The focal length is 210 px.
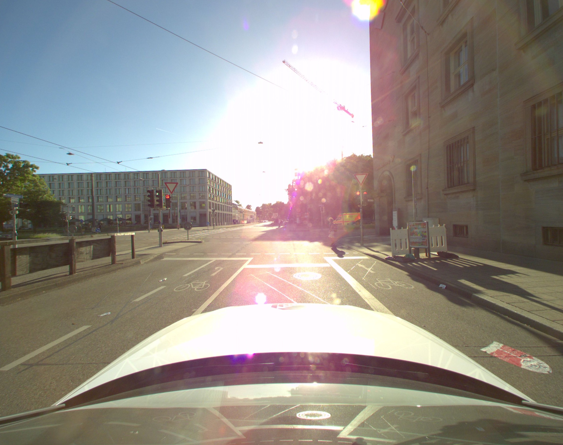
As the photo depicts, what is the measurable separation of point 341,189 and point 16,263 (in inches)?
1807

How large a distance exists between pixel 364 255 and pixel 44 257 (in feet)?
33.5

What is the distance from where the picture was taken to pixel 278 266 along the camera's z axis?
289 inches

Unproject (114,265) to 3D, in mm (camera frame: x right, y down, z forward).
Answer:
(-5721, 1466, 7487)

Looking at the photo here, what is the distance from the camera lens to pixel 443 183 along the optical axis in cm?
1005

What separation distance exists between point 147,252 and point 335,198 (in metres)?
39.1

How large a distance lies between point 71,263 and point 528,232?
13606 millimetres

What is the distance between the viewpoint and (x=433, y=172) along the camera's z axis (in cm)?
1073

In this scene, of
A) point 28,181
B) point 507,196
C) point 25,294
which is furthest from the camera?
point 28,181

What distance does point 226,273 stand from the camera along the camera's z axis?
6.62 m

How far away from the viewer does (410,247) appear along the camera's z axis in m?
7.57

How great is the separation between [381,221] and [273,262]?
12.5 meters

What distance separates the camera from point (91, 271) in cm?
665

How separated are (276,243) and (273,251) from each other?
3383 millimetres

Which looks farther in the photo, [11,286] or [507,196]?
[507,196]

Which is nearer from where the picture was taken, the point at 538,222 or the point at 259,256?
the point at 538,222

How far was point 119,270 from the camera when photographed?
7112 mm

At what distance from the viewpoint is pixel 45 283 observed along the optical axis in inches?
212

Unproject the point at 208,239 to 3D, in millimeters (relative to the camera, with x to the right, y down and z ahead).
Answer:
(-6224, 1480, 18609)

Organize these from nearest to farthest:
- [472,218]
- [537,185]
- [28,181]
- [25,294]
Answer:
[25,294] → [537,185] → [472,218] → [28,181]

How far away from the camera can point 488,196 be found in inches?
306

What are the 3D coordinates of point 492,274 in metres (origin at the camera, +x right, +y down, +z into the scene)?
(5.01, 1.21, 4.99)

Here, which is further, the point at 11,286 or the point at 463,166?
the point at 463,166
